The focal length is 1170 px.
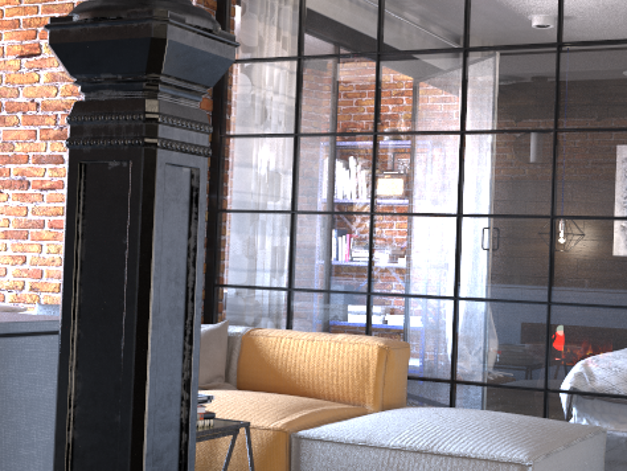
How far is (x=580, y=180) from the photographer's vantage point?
16.6 ft

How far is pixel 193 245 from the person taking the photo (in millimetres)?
1643

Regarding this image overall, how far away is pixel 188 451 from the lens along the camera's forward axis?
1.64 meters

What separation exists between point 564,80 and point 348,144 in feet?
3.47

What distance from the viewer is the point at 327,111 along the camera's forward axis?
562cm

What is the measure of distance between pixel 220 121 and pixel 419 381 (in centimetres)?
165

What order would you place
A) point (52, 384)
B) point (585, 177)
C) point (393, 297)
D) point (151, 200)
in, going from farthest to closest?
point (393, 297) > point (585, 177) > point (52, 384) > point (151, 200)

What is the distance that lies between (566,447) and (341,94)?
2.16 m

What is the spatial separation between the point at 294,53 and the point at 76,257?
4.23 m

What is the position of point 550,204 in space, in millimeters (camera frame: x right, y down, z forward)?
(1027, -134, 5091)

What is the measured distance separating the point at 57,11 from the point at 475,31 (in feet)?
7.40

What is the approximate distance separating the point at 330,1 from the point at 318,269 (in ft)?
4.21

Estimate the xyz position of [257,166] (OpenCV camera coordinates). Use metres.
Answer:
(-0.28, -0.34, 5.79)

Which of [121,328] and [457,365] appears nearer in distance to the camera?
[121,328]

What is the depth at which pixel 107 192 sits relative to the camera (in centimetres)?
158

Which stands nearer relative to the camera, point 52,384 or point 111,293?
point 111,293

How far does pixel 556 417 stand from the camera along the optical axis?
506cm

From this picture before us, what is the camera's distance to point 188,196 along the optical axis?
1.63m

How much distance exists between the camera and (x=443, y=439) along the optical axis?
399 cm

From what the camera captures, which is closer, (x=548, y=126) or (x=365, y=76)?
(x=548, y=126)

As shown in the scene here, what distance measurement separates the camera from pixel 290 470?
4178 millimetres

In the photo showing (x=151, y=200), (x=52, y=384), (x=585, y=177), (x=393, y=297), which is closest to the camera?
(x=151, y=200)

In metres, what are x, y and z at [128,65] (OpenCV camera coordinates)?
(-0.24, -0.23, 1.55)
